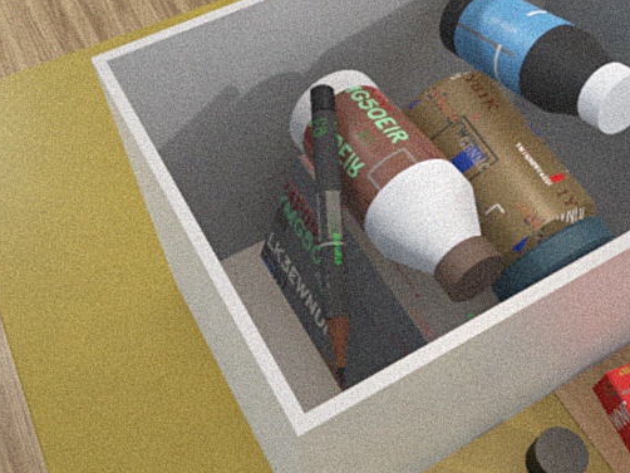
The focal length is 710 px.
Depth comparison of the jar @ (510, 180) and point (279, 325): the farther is point (279, 325).
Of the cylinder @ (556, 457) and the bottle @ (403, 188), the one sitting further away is the cylinder.
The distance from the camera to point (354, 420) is 25.9cm.
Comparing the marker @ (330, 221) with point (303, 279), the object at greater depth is point (303, 279).
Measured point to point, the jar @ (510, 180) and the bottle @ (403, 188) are 6.8cm apart.
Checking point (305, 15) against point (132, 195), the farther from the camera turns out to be point (132, 195).
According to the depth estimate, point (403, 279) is 38.7cm from the camera.
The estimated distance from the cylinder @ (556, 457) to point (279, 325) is 19.2cm.
